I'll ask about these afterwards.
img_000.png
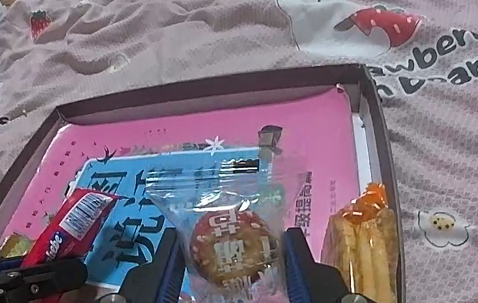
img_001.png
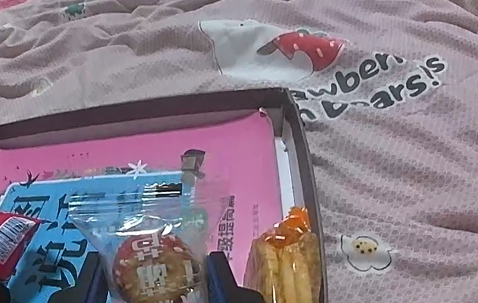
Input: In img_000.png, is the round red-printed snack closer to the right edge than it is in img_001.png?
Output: yes
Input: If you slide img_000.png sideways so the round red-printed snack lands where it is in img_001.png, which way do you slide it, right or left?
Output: left
